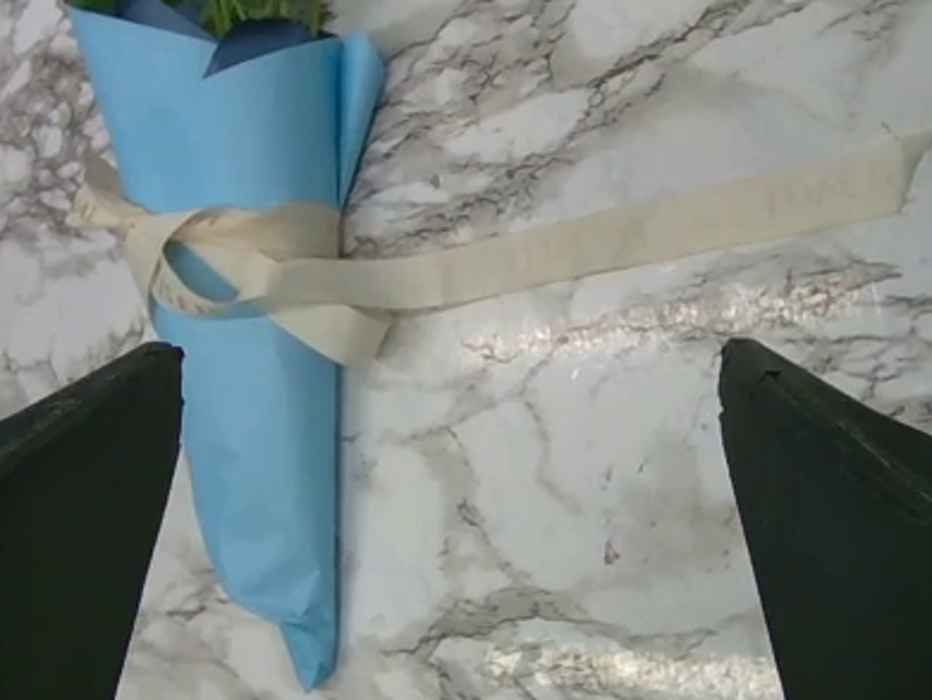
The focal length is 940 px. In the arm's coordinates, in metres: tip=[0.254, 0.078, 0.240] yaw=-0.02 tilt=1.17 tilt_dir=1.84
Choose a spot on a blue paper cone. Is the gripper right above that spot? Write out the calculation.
Blue paper cone: at (261, 436)
Spot straight below the gripper: (827, 396)
Offset right in the picture: about -0.243 m
Offset up in the picture: about -0.011 m
Picture right, in the arm's axes = (cos(yaw), sin(yaw)) = (cos(-0.02), sin(-0.02)) = (1.000, -0.020)
Picture up, in the arm's axes = (-sin(yaw), cos(yaw)) = (0.020, 1.000)
Move = offset right * picture right + offset up * picture up = -0.243 * (1.000, -0.020) + (-0.011) * (0.020, 1.000) = (-0.243, -0.006) m
New position = tip + move = (0.254, 0.078) + (-0.243, -0.006) = (0.011, 0.072) m
Distance to move = sqrt((-0.243)^2 + (-0.006)^2) = 0.243 m
Lined up (within 0.02 m)? 0.243 >= 0.02, so no
